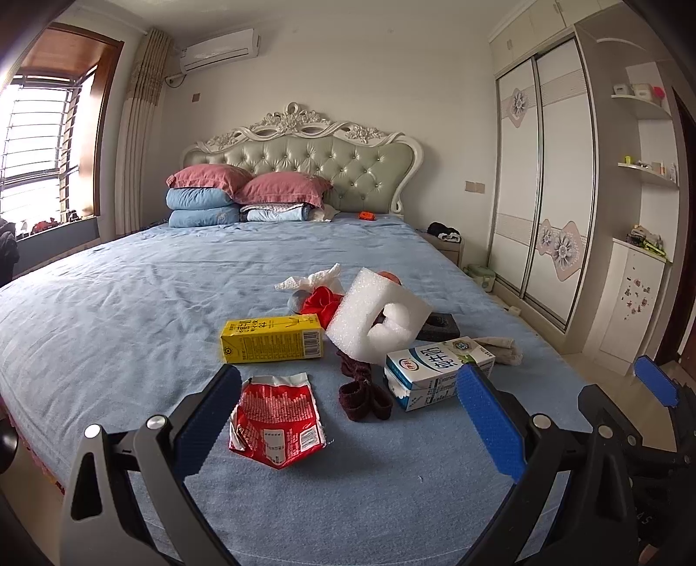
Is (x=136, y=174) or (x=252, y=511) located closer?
(x=252, y=511)

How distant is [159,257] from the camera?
776 millimetres

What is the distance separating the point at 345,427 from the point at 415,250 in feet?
2.792

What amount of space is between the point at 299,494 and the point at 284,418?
0.079m

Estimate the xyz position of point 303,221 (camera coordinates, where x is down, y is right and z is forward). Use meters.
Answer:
(-0.434, -0.286, 1.622)

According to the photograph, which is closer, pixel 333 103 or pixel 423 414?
pixel 423 414

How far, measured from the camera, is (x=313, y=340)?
1.005 feet

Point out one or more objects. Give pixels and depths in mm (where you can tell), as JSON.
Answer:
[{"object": "blue bed", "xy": [109, 314]}, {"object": "wrapper", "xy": [276, 425], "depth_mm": 208}]

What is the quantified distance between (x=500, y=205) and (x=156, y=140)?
3389 mm

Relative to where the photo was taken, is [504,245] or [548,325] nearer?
[548,325]

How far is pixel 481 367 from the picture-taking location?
0.247m

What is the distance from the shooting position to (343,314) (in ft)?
0.908

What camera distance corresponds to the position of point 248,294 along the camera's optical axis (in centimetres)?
50.0

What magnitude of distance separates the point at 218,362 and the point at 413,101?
7.930ft

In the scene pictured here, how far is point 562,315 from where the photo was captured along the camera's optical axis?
49.66 inches

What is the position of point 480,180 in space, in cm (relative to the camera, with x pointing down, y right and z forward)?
(-99.5, 117.4, 205.6)

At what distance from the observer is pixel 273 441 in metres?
0.188

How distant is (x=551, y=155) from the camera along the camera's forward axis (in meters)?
1.245
